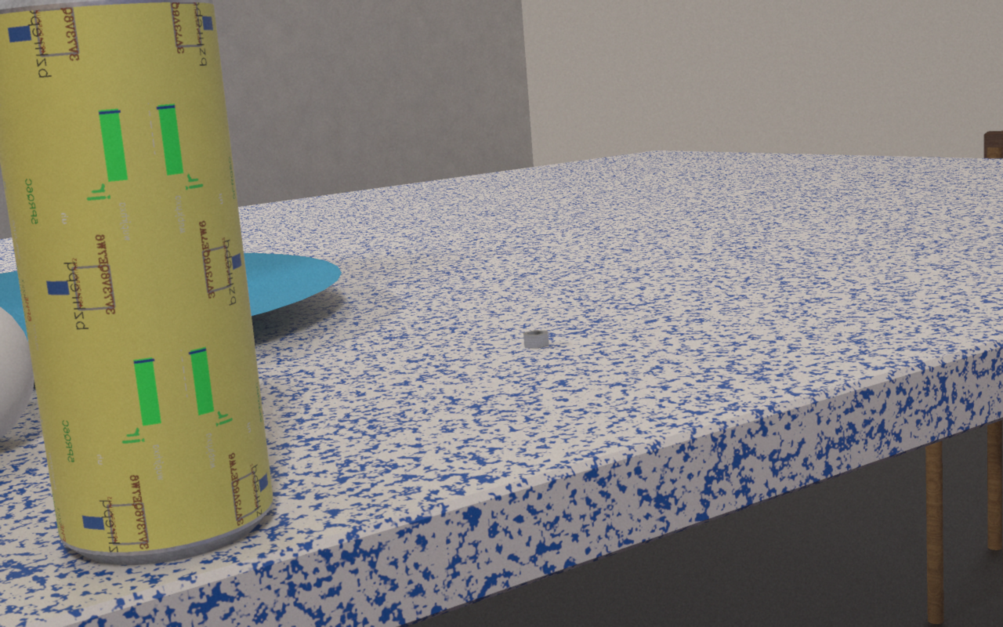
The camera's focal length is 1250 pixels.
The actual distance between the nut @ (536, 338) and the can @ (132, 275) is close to 8.9 inches.
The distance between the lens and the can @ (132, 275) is 11.1 inches.
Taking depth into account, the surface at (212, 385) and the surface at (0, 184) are 143.7 inches apart.
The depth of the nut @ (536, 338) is 19.2 inches.
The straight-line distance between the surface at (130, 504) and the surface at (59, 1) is 4.5 inches.
